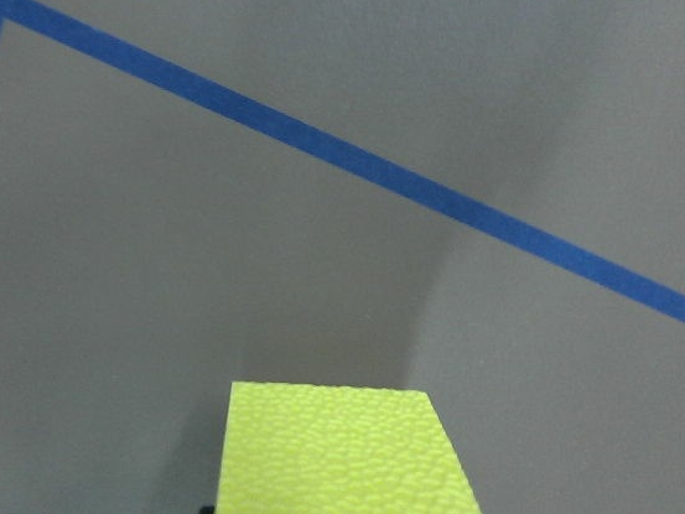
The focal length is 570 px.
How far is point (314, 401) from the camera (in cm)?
18.7
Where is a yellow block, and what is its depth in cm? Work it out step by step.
Pixel: (311, 452)
Edges: (223, 452), (453, 452)
Apparent span = 453 - 223 = 230 px
Real span: about 6.6 cm
Depth = focal length * real span / apparent span = 570 * 6.6 / 230 = 16.4 cm
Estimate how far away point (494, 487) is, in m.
0.241
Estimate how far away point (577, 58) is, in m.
0.213
